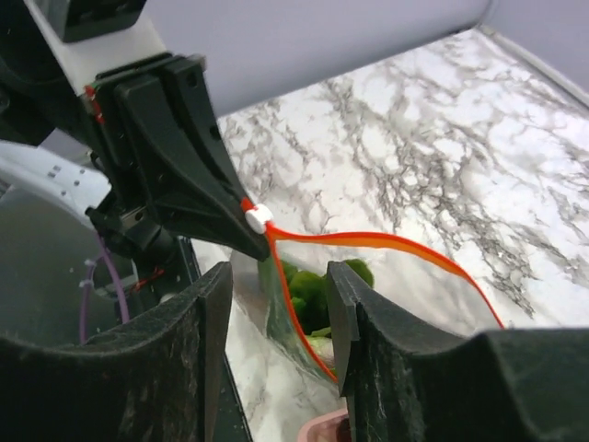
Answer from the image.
Question: State whether the pink basket at (x=322, y=428) appears left or right of the gripper.
Answer: Right

